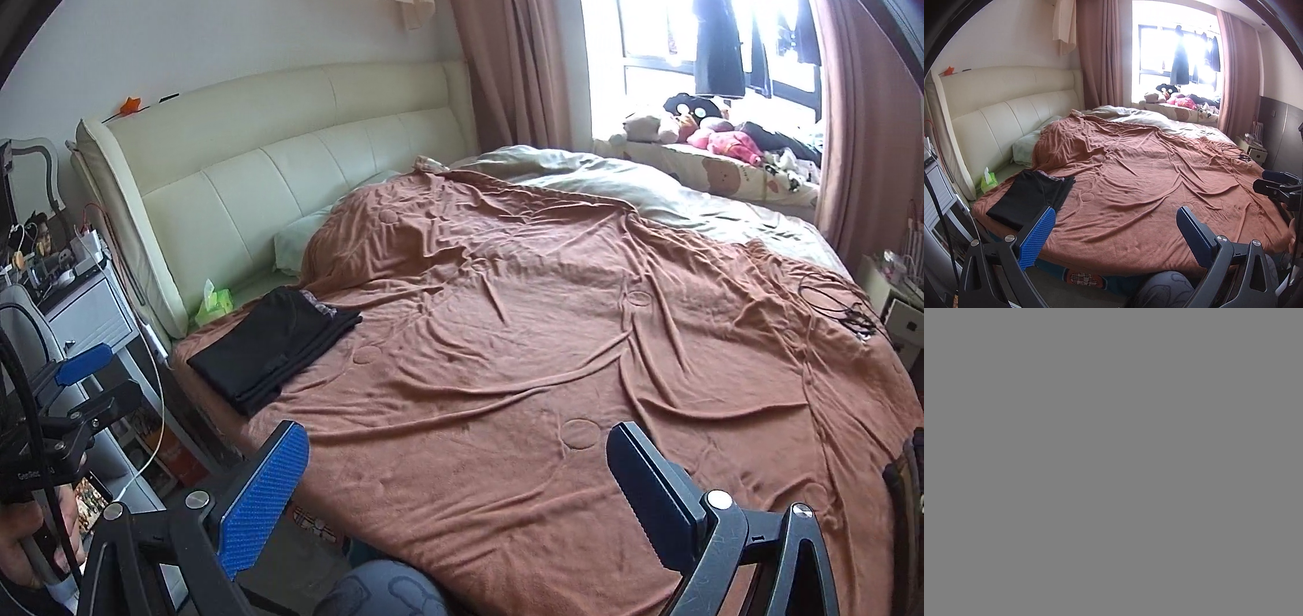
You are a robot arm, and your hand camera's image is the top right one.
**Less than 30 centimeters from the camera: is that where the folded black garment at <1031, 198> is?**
no

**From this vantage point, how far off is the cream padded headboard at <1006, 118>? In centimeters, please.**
It's roughly 67.3 centimeters from the lens.

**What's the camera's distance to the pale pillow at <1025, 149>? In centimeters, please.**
71.5 centimeters or so.

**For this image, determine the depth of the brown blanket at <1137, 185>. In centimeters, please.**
Somewhere near 61.7 centimeters.

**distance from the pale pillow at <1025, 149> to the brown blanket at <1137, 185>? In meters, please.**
My estimate is 0.635 meters.

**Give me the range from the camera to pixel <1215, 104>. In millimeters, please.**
Close to 1608 millimeters.

